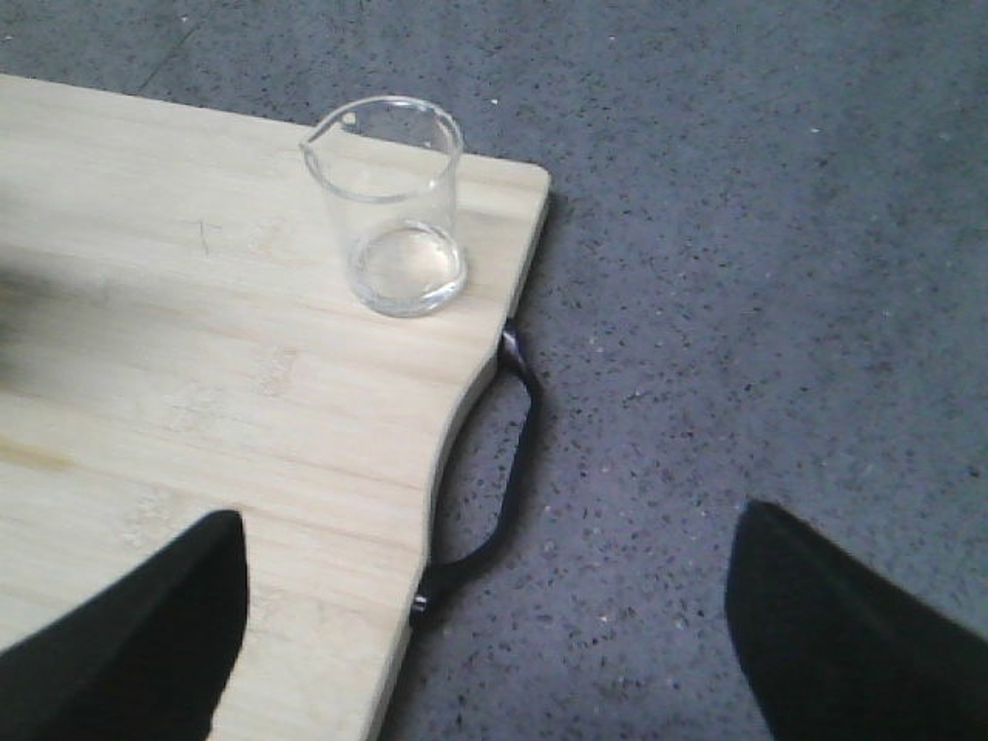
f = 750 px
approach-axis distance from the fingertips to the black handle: 3 inches.
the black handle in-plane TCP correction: Left by 1 inch, down by 3 inches.
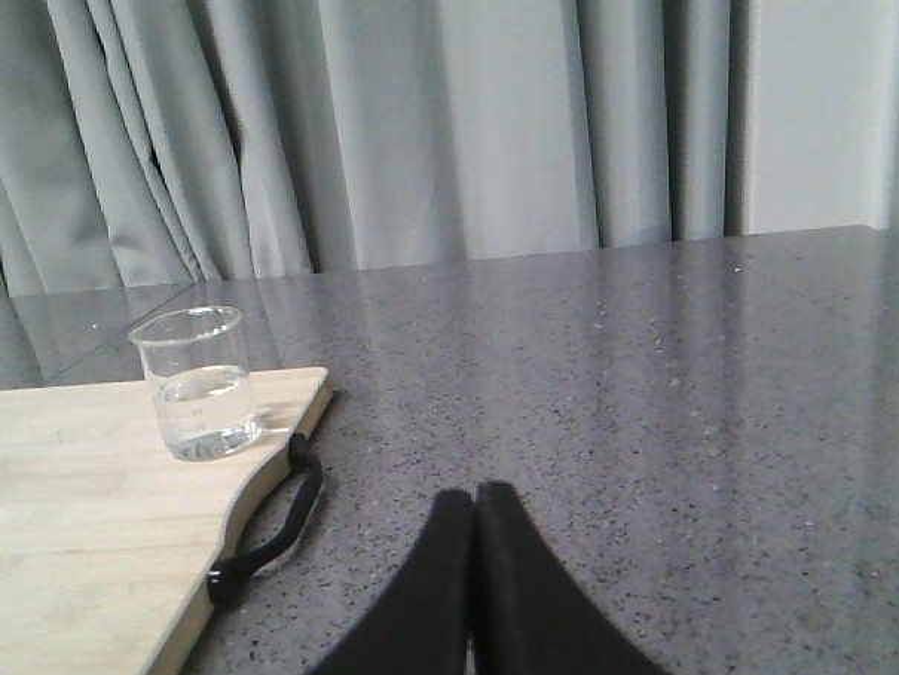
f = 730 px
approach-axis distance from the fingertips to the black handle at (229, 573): 5 inches.
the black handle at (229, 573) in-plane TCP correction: Left by 4 inches, down by 4 inches.
